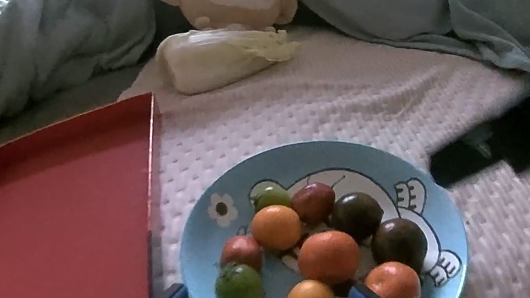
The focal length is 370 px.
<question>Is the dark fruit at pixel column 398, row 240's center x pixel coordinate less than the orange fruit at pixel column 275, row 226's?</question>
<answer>no</answer>
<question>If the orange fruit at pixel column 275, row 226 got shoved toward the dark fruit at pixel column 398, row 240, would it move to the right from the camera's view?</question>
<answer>yes</answer>
